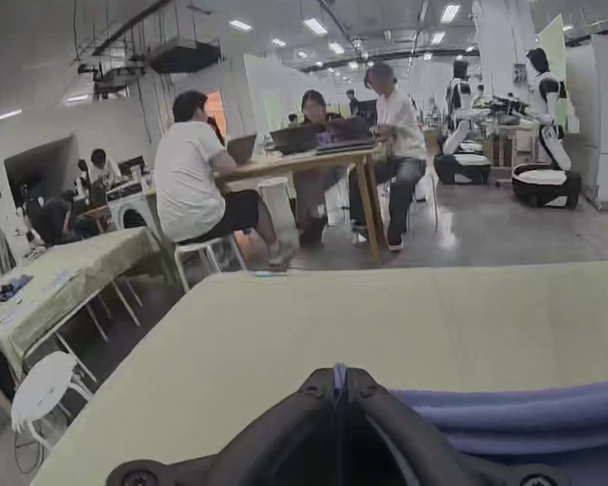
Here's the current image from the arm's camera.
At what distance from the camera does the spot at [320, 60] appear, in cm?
about 648.5 cm
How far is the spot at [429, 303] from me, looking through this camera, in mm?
about 613 mm
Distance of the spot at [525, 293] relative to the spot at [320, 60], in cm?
about 779.1 cm
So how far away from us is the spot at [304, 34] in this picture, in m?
about 5.872 m
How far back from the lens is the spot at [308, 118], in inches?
about 77.8 in
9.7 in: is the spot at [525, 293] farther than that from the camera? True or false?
true
